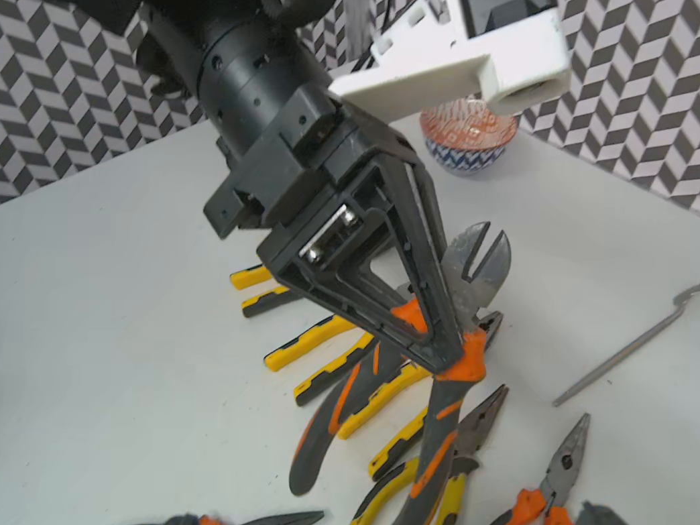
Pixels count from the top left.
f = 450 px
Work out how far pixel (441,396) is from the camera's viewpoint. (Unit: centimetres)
19.5 cm from the camera.

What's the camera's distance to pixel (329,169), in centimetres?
Its depth is about 16.7 cm.

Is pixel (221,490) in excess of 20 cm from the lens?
Yes

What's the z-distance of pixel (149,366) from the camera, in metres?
It's 0.384 m away.

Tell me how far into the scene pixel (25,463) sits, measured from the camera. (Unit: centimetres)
The depth is 33.1 cm.

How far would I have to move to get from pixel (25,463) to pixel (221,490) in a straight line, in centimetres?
~14.9 cm

